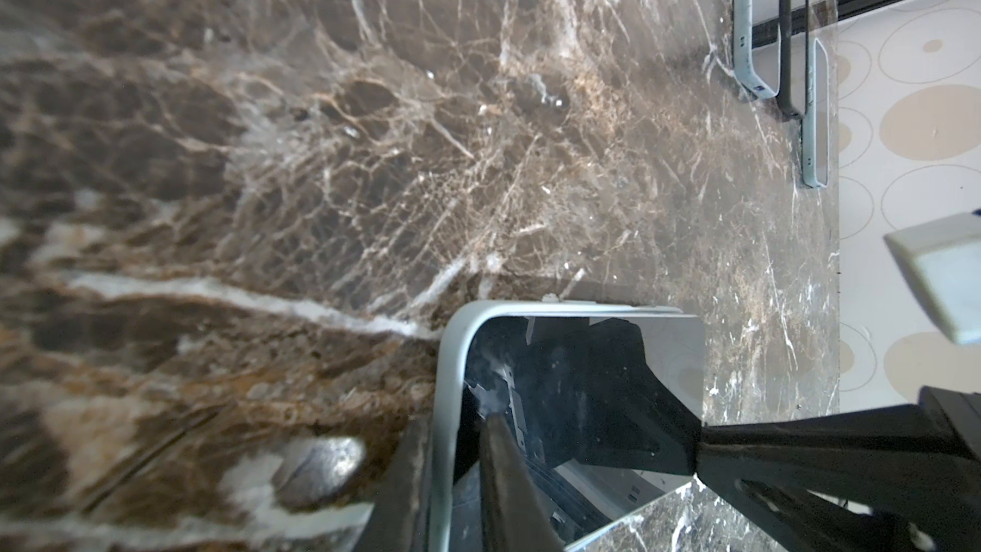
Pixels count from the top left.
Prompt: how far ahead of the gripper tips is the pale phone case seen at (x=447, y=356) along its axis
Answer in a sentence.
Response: Along the tool axis, the pale phone case seen at (x=447, y=356) sits beyond the tool tip by 1.2 centimetres.

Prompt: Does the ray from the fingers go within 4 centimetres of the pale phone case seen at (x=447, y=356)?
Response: yes

